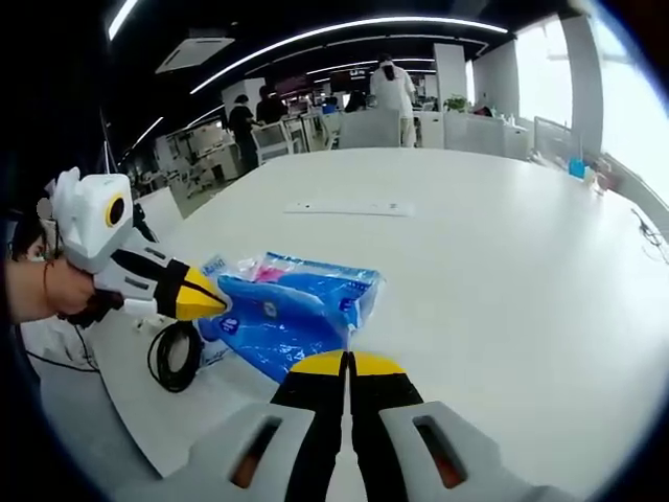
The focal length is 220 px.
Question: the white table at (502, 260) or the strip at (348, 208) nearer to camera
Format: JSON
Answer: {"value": "white table"}

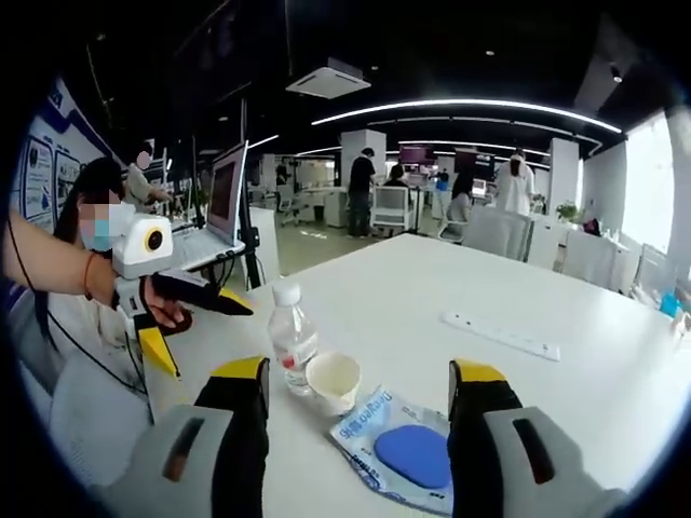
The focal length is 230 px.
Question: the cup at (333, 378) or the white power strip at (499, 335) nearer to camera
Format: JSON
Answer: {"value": "cup"}

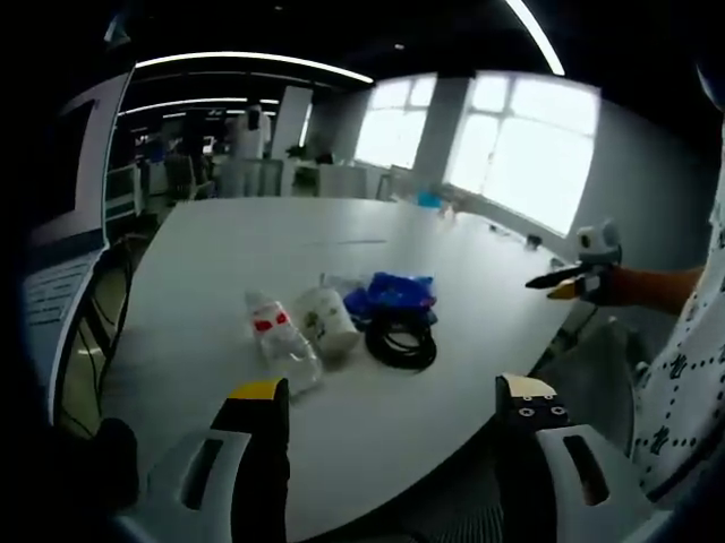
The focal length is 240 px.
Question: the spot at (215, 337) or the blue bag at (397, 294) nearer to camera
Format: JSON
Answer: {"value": "spot at (215, 337)"}

